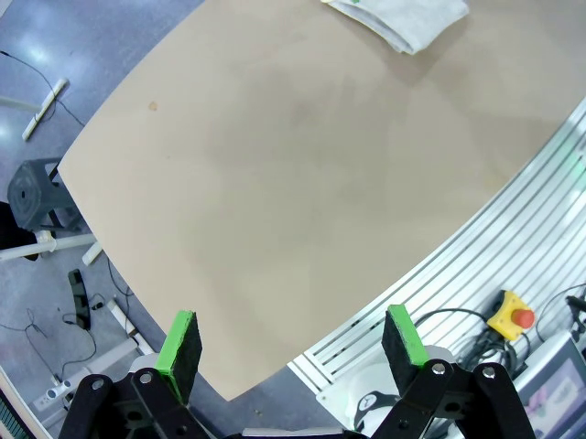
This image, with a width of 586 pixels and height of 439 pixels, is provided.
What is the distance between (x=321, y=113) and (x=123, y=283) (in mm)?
1517

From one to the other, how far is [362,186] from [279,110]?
0.18 m

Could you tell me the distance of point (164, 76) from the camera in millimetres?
530

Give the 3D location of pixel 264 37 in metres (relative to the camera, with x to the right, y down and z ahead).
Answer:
(-0.047, -0.319, 0.499)

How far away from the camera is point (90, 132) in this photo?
0.56 m

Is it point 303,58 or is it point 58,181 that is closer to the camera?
point 303,58

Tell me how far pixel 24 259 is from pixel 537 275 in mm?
2601

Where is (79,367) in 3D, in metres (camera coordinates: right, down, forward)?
(-1.376, 0.914, 1.701)

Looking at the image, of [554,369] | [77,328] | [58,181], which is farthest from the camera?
[77,328]

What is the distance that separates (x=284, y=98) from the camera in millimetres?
501

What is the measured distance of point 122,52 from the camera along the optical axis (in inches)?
58.53

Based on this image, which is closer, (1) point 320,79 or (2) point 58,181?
(1) point 320,79

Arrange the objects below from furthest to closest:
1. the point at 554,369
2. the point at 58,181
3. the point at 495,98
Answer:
the point at 58,181, the point at 554,369, the point at 495,98

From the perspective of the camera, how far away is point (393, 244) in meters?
0.49

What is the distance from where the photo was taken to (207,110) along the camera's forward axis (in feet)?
1.71

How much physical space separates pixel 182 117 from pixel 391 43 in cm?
37.1

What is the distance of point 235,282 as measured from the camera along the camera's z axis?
534 mm

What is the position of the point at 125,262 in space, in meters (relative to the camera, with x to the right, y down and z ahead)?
(-0.310, 0.069, 0.565)

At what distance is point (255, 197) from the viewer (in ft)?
1.70

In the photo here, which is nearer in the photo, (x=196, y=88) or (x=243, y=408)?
(x=196, y=88)

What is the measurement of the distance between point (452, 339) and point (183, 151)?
645mm

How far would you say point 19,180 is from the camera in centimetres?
117.9

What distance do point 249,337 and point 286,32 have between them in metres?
0.52
